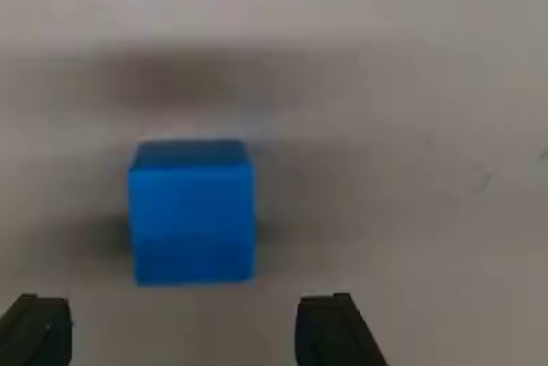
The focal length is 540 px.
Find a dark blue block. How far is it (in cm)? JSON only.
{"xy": [192, 210], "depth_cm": 20.8}
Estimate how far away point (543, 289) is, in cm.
27.9
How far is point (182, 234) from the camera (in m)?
0.209
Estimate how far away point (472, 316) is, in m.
0.280
